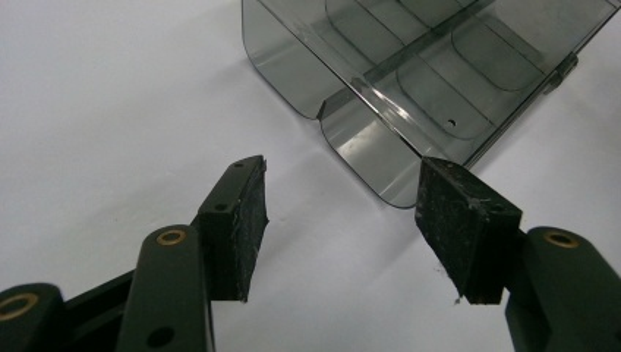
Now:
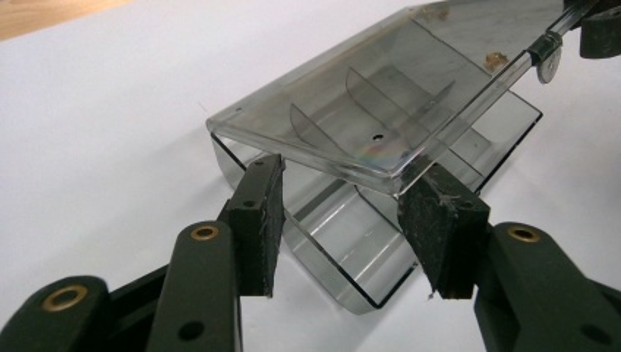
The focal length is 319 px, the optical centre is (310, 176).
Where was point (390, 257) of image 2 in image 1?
hidden
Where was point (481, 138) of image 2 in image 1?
[529, 48]
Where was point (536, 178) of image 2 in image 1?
[588, 96]
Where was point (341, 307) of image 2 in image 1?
[383, 206]
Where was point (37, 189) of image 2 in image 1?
[16, 54]
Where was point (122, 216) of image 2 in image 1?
[124, 92]
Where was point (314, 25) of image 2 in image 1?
out of view
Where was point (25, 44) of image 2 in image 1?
out of view
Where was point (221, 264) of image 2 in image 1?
on the gripper
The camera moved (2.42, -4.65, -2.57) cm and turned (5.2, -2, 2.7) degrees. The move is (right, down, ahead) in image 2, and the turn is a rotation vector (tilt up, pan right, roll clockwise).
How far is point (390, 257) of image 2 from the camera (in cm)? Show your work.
Match in image 1: hidden, so can't triangulate
Depth by eye ≈ 19.4 cm
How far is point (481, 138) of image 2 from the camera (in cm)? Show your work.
Match in image 1: (529, 48)
Lens distortion: small
With the camera's turn undone = (529, 48) rotated by (-5.2, 2, -2.7) degrees = (532, 68)
Shift in y = 68 - 138 = -70 px
Pixels from centre = 68 - 176 = -108 px
Depth = (focal length × move down - pixels from centre × move ahead) / shift = (319 × (-4.65) - (-108) × (-2.57)) / (-70) = (-1483.35 - 277.56) / (-70) = -1760.91 / (-70) = 25.2 cm
